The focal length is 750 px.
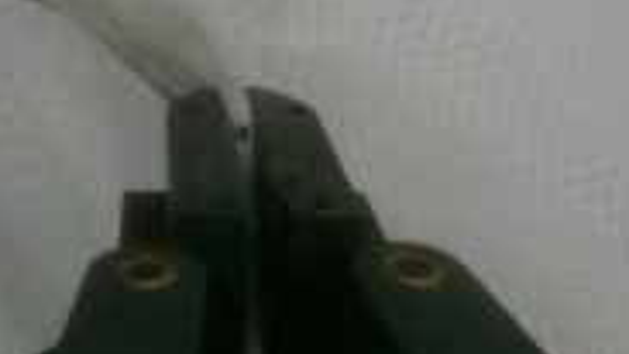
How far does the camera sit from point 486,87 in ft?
0.779

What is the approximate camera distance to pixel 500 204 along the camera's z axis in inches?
8.84

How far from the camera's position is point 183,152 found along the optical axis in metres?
0.091

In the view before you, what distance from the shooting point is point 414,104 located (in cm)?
22.3

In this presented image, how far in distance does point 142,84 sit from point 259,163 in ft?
0.310

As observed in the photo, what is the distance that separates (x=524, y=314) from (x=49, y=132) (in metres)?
0.132

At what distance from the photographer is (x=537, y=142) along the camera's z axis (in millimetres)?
238

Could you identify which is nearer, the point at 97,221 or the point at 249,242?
the point at 249,242

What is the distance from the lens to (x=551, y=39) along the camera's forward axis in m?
0.258

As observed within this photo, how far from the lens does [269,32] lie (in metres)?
0.207

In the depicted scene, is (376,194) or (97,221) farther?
(376,194)

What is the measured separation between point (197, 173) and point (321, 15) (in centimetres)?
14.0

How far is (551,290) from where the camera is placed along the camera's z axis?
221 millimetres

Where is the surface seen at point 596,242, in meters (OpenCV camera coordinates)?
(0.077, 0.017, 0.233)

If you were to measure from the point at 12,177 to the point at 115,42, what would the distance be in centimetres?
4.0

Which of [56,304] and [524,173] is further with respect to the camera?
[524,173]

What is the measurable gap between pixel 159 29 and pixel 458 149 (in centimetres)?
10.1

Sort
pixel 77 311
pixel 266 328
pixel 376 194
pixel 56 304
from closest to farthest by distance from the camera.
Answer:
pixel 77 311 < pixel 266 328 < pixel 56 304 < pixel 376 194

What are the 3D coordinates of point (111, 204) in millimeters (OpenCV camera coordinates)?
(-46, 7, 167)

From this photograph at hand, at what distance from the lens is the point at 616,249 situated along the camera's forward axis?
23.6 cm

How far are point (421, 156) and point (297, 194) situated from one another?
0.459 ft

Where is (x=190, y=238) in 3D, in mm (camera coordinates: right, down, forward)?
(-13, 7, 79)

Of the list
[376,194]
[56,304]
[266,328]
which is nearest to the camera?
[266,328]
